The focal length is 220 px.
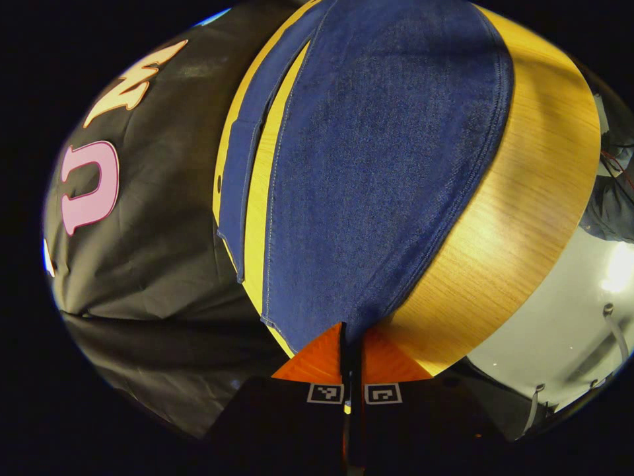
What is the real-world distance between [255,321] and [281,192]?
0.72 m

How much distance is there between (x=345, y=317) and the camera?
0.476 feet

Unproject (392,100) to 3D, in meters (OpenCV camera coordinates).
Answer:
(0.037, -0.089, 0.089)

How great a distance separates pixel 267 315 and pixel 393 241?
9.80 inches

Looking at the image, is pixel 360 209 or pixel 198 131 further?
pixel 198 131

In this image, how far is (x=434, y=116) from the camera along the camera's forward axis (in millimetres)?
72

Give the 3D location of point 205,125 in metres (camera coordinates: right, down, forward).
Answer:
(-0.354, -0.374, 0.485)

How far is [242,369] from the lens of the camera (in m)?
0.50

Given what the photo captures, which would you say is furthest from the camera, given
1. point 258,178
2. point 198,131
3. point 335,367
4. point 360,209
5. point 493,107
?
point 198,131

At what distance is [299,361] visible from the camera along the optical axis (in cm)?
9.0

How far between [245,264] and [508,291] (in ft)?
1.23

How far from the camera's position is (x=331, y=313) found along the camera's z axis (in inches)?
6.28

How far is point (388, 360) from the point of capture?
0.08 meters

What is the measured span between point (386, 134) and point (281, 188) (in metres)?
0.12

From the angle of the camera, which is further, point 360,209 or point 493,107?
point 360,209

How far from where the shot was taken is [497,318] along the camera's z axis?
61 millimetres

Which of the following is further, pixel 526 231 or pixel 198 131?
pixel 198 131

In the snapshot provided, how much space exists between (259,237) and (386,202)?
21.2cm

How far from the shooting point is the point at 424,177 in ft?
0.28

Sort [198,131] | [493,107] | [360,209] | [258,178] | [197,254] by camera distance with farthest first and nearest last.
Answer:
[197,254] > [198,131] > [258,178] > [360,209] > [493,107]

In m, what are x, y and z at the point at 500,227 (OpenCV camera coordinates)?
(0.071, -0.005, 0.060)

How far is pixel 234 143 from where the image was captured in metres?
0.37

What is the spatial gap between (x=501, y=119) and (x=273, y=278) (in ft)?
0.83
